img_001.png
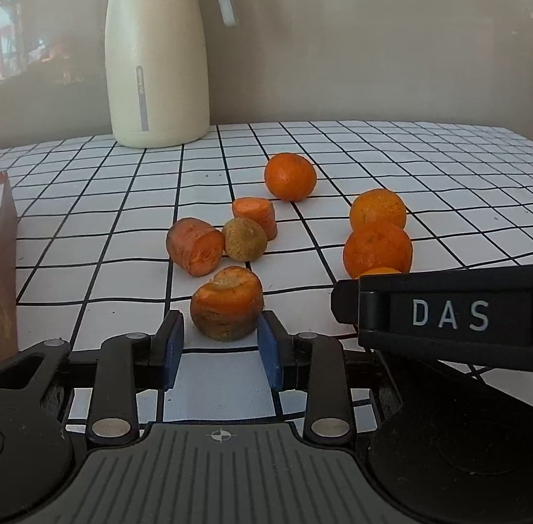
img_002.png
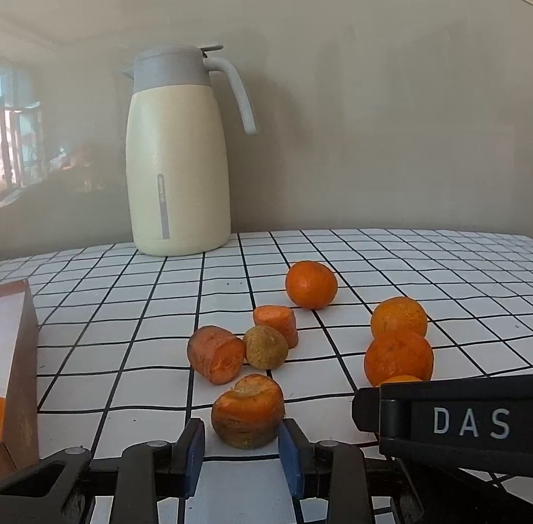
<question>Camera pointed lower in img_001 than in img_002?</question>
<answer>yes</answer>
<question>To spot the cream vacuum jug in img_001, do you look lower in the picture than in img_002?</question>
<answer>no</answer>
